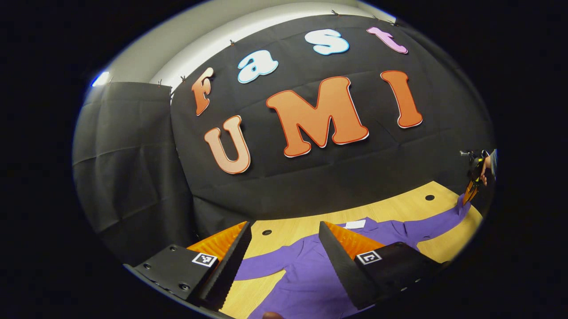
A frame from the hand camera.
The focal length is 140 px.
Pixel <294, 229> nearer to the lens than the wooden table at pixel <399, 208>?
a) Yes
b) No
b
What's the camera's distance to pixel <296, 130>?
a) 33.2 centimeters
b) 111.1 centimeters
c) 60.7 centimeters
c
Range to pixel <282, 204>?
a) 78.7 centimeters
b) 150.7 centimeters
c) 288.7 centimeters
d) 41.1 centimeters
a
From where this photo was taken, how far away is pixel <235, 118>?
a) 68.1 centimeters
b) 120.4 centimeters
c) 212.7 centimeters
a
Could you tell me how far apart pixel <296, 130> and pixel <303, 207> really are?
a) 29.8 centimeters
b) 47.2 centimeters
b
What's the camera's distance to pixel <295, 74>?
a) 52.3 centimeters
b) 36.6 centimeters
a
